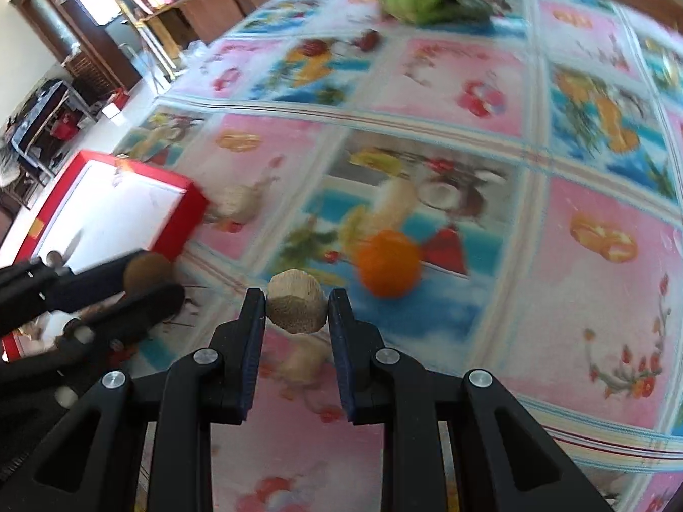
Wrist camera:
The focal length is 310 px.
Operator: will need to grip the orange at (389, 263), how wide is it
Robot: 31 mm
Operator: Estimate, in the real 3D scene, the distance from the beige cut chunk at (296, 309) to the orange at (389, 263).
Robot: 52 mm
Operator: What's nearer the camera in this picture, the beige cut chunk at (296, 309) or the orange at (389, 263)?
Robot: the beige cut chunk
